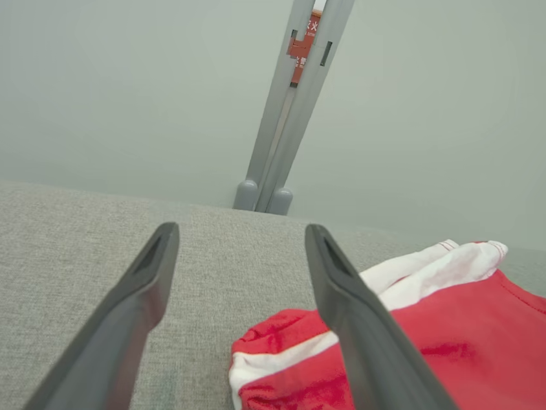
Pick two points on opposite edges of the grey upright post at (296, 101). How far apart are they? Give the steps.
Real size ~ 8.0 cm
Endpoints: (268, 93), (314, 107)
Apparent size = sqrt((314 - 268)**2 + (107 - 93)**2) = 48 px
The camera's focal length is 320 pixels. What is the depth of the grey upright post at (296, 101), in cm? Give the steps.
Depth = focal length * real size / apparent size = 320 * 8.0 / 48 = 53.3 cm
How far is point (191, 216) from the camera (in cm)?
27.4
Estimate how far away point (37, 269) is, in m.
0.19
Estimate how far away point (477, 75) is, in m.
0.51
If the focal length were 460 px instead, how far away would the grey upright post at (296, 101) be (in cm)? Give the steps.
Depth = focal length * real size / apparent size = 460 * 8.0 / 48 = 76.7 cm
